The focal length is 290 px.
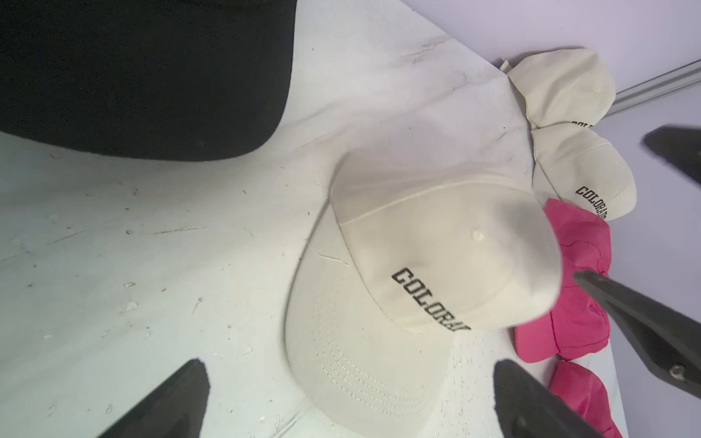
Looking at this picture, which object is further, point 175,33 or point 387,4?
point 387,4

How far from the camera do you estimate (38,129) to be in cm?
12.3

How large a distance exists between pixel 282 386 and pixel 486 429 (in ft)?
0.789

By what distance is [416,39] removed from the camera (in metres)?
0.348

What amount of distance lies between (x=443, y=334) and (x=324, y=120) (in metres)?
0.225

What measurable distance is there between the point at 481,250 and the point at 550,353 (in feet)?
0.940

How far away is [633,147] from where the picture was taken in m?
0.588

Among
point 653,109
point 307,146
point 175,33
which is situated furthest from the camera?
point 653,109

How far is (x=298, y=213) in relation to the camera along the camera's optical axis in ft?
0.727

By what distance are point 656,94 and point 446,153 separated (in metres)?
0.552

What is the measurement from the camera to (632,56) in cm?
49.1

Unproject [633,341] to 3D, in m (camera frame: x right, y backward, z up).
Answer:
(0.154, -0.156, -0.062)

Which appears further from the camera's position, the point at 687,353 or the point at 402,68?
the point at 402,68

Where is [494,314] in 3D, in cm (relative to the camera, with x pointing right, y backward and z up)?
(10.3, -20.7, -6.4)

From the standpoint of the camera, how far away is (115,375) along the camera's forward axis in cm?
15.1

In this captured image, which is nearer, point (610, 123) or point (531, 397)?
point (531, 397)

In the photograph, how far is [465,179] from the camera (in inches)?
7.61

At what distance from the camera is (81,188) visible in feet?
0.506

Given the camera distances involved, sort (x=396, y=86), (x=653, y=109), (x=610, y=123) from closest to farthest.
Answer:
(x=396, y=86) → (x=653, y=109) → (x=610, y=123)

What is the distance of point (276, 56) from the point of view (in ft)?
0.632

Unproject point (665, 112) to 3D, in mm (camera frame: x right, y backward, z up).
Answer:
(617, -551, 195)

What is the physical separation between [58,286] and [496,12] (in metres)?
0.524

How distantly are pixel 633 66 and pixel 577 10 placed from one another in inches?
9.27
